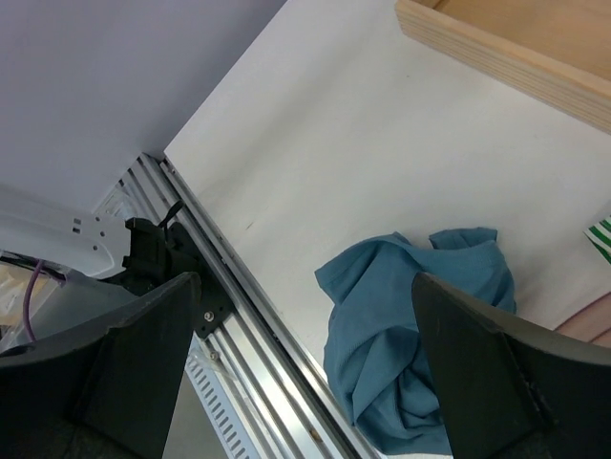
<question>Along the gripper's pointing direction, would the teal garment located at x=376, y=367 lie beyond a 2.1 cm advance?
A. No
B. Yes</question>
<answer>B</answer>
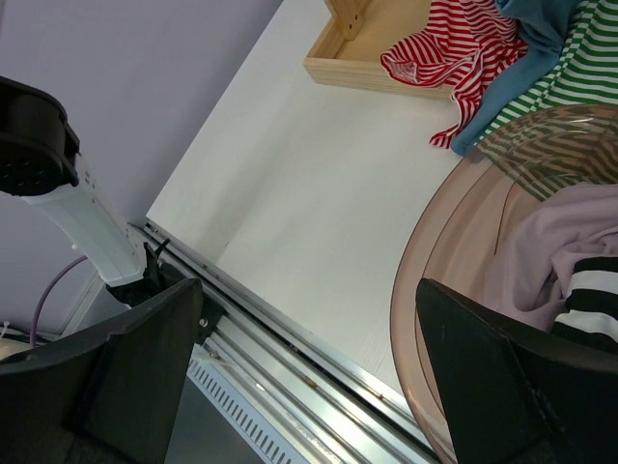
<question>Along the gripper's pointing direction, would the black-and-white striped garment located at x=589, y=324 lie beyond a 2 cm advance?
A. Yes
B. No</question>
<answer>A</answer>
